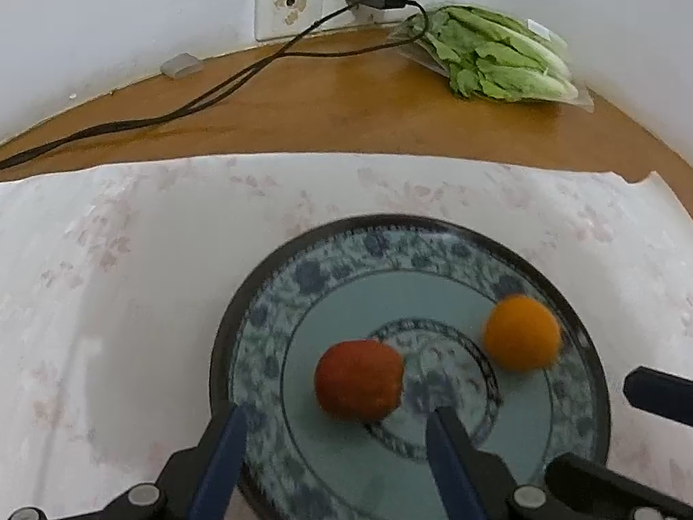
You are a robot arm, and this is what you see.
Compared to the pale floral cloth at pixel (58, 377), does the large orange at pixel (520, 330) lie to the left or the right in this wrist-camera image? right
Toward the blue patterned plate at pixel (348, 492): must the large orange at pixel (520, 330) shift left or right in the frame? left
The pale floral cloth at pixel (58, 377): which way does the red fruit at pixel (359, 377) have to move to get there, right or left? left
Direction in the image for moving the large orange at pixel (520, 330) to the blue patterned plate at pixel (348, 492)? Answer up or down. down
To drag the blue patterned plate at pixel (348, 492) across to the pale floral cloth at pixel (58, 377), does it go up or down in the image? up
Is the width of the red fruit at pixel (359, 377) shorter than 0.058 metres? yes
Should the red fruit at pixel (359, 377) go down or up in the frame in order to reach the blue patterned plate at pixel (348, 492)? down
